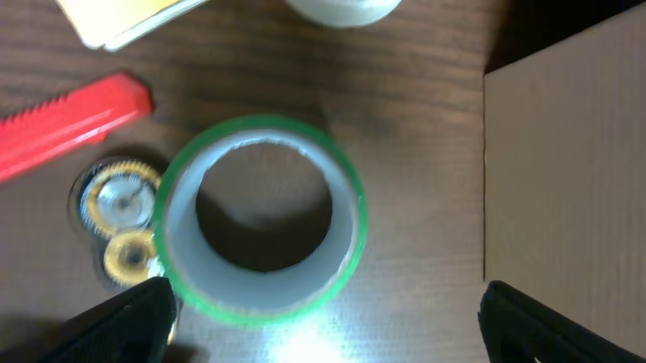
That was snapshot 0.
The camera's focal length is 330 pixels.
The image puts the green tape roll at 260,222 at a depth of 18.5 cm.
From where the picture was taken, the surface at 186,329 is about 18.1 cm away.
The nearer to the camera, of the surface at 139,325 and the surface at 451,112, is the surface at 139,325.
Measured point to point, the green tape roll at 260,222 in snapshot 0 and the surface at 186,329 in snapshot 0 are 7.2 cm apart.
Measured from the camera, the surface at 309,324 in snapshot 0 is 19.0 cm away.
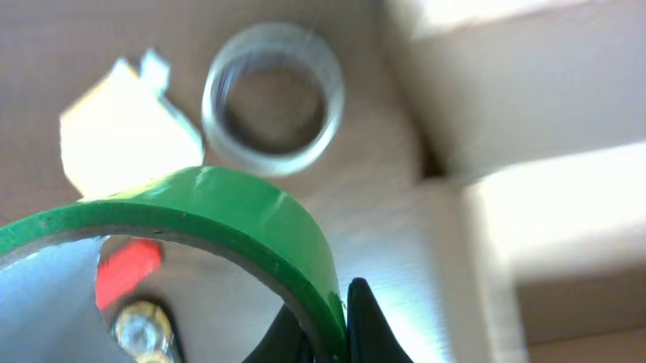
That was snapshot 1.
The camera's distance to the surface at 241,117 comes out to 24.3 cm.
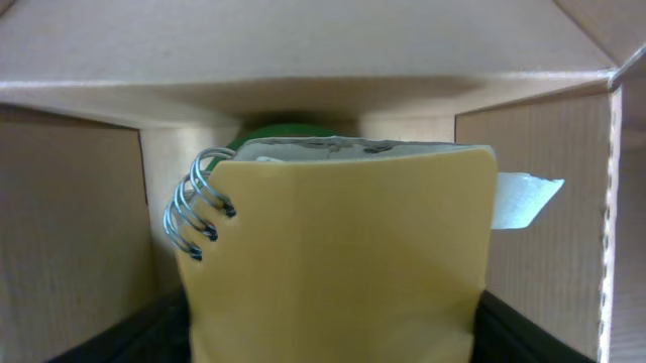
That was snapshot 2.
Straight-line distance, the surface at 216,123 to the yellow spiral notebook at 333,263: 12.4 cm.
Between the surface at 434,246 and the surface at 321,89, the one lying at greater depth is the surface at 321,89.
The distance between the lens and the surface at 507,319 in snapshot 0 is 8.2 cm.
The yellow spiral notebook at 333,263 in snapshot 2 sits 6.9 cm from the camera.
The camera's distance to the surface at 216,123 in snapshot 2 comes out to 16.7 cm.
